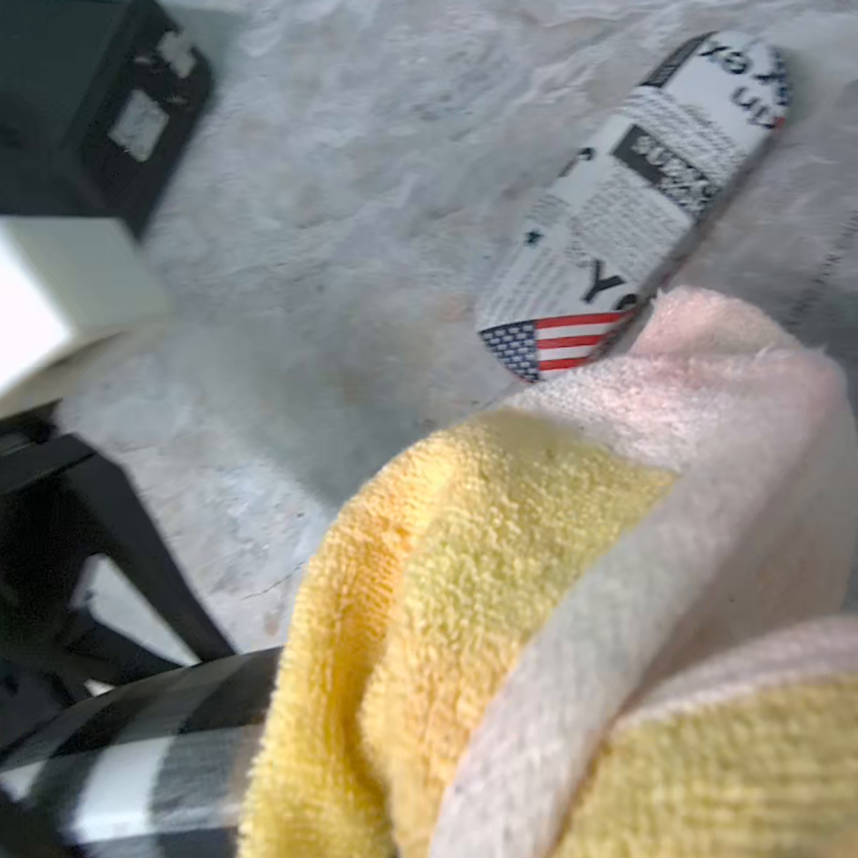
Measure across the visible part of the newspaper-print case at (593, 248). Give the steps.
True span: about 17.4 cm
Edges: (499, 362), (765, 43)
Span in pixels = sqrt((765 - 499)^2 + (362 - 43)^2) = 415 px
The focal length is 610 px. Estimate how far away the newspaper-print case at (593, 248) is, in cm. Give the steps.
Distance = focal length * true span / span in pixels = 610 * 17.4 / 415 = 25.6 cm
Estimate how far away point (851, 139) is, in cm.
22.7
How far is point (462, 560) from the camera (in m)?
0.086
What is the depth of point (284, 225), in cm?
37.7
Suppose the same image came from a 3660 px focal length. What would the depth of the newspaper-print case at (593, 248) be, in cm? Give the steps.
Distance = focal length * true span / span in pixels = 3660 * 17.4 / 415 = 153.5 cm
